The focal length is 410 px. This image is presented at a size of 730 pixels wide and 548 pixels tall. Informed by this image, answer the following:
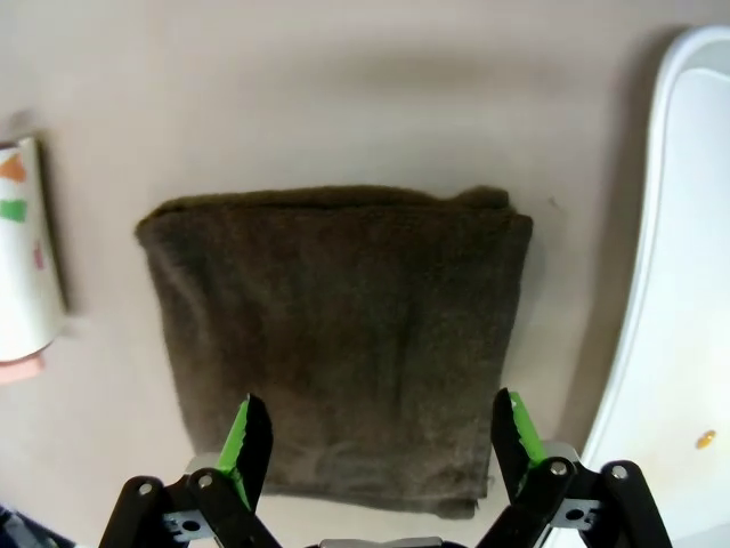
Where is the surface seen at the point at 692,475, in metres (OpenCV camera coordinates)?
(0.218, 0.129, 0.192)

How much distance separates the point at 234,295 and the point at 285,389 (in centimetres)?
4.9

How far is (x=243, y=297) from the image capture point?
0.566 ft

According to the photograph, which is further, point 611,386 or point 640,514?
point 611,386

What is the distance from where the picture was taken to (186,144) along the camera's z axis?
0.16 m

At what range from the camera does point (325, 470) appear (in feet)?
0.66

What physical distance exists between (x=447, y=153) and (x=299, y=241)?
0.07 meters

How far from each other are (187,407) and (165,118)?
0.476 feet

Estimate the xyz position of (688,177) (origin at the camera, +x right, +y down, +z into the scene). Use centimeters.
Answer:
(13.7, -4.4, 13.4)

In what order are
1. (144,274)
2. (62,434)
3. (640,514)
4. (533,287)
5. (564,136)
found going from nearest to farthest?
(640,514) < (564,136) < (533,287) < (144,274) < (62,434)

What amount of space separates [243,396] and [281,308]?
52mm

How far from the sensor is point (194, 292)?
0.576 ft

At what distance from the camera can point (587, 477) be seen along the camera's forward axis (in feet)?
0.28

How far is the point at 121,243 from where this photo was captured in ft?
0.60

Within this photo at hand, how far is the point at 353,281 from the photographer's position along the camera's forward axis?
0.16m

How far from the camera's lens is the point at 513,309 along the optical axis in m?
0.16

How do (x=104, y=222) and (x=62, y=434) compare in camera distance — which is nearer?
(x=104, y=222)

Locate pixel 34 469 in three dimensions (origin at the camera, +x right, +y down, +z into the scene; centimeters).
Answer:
(-33.5, 19.0, 29.4)

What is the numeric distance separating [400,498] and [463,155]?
17.0cm

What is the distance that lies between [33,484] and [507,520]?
0.49 meters

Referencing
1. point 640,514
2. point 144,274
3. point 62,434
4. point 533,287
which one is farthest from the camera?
point 62,434

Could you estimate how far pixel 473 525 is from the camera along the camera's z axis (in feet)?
0.73

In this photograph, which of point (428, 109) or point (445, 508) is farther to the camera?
point (445, 508)
